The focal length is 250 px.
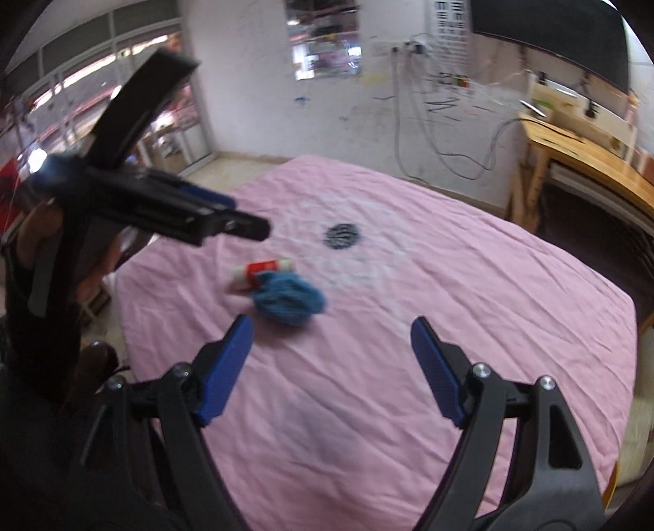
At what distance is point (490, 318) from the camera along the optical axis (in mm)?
168

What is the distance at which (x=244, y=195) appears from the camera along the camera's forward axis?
35.4 centimetres

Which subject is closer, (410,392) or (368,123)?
(410,392)

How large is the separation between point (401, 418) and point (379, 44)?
5.645 ft

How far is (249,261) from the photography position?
0.812 ft

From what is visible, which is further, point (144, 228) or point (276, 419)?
point (276, 419)

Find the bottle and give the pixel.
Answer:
(259, 267)

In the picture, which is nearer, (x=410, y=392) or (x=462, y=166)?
(x=410, y=392)

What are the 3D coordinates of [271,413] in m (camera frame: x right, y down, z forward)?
(-0.039, 0.102, 0.138)

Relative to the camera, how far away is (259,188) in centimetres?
36.4

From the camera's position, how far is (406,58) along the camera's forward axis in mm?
1079

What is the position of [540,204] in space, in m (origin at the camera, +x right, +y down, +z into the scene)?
(0.854, -0.217, 0.741)

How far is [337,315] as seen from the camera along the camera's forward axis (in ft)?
0.629

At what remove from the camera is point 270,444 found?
0.122 meters

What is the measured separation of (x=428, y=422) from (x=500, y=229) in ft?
0.732

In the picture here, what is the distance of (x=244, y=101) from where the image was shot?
205.3 centimetres

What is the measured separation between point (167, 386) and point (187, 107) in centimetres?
362.7

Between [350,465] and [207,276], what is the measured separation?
8.44 inches
